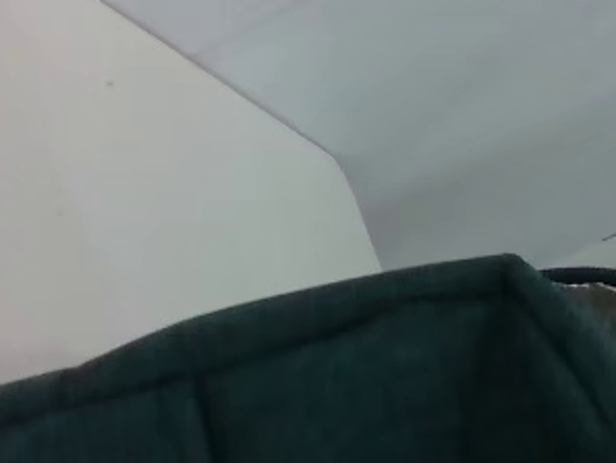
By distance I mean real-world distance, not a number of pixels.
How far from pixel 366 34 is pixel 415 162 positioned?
0.214 meters

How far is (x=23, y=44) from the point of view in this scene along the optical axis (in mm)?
489

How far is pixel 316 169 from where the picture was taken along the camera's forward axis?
2.614 ft

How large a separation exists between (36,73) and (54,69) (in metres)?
0.017

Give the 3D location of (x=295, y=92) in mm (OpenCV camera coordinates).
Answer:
(-7, -79, 724)

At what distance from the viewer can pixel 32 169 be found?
0.448 m

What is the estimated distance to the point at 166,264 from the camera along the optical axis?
518 mm

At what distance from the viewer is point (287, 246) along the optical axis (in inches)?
26.53

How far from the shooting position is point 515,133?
2.910ft

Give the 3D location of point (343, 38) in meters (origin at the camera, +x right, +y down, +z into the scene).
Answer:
(0.019, -0.102, 0.679)

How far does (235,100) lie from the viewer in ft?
2.295

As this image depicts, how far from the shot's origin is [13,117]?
453mm

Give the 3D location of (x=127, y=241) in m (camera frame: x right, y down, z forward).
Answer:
(-0.069, 0.004, 0.493)

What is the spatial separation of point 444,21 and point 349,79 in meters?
0.068

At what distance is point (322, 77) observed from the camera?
2.347 ft

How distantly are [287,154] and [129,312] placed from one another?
0.298 m
